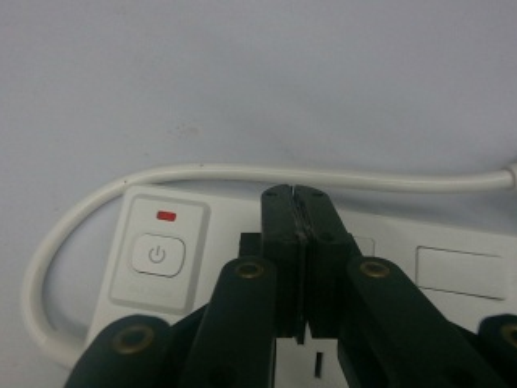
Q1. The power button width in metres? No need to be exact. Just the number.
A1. 0.02

